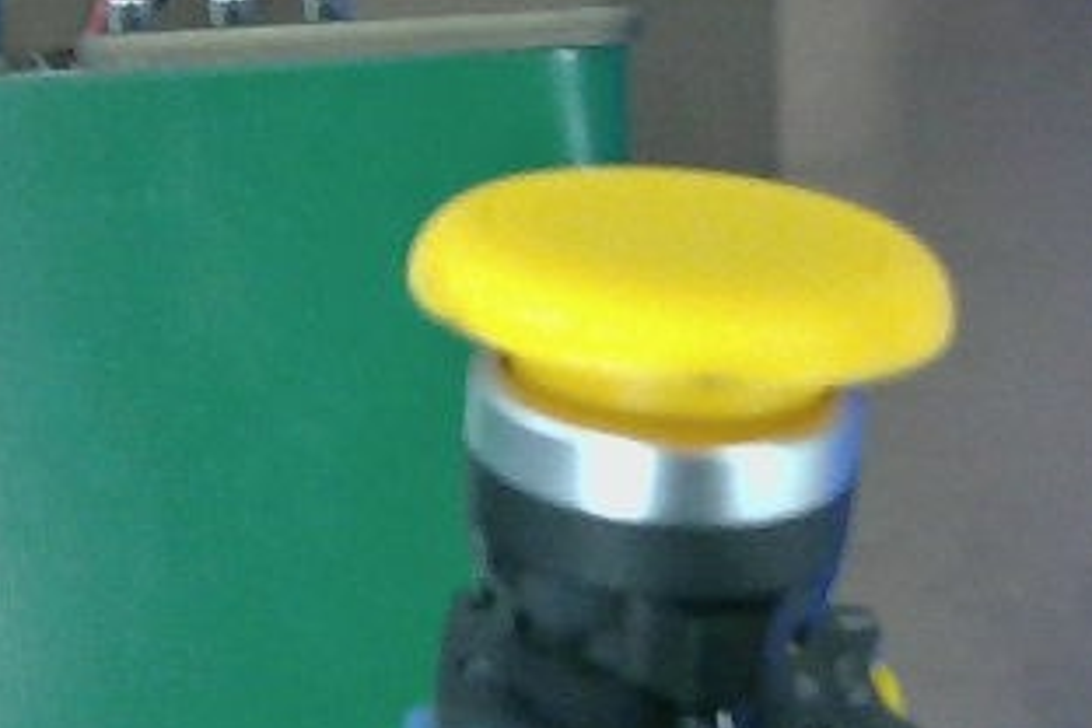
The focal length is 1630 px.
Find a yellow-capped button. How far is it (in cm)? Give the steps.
Pixel: (652, 295)
Opposite edges: (412, 287), (950, 319)
Size in pixels = √((950 − 412)² + (319 − 287)²) = 539 px
Physical size ≈ 4.5 cm
Distance from the camera = focal length × physical size ÷ size in pixels = 1630 × 4.5 ÷ 539 = 13.6 cm
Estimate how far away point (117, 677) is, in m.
0.25
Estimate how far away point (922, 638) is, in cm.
33.5
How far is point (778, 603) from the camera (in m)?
0.13
